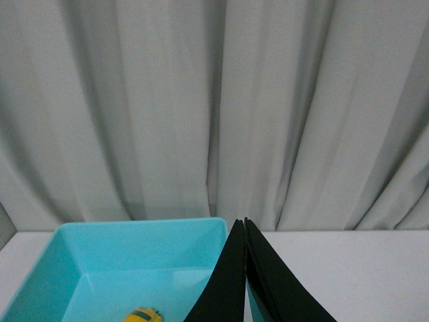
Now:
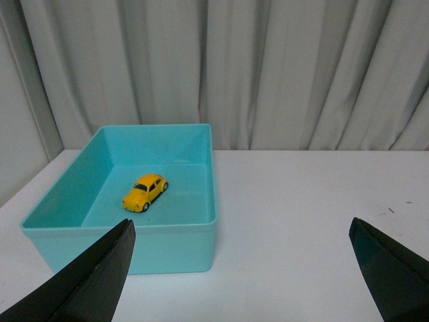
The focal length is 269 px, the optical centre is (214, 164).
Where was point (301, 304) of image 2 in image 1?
out of view
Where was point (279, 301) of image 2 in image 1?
out of view
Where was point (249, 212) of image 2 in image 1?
hidden
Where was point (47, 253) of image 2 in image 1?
out of view
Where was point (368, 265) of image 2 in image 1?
on the gripper
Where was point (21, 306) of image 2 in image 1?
on the gripper
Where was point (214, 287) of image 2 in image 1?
out of view
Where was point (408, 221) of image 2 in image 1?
out of view
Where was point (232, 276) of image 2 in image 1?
out of view
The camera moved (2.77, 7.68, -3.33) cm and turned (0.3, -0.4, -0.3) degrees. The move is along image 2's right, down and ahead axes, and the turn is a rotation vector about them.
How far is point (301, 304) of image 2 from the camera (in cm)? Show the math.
Same point in image 1: out of view, so can't triangulate
Depth by eye ≈ 34.3 cm
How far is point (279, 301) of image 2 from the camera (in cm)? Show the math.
Same point in image 1: out of view, so can't triangulate
Depth by eye ≈ 34.6 cm
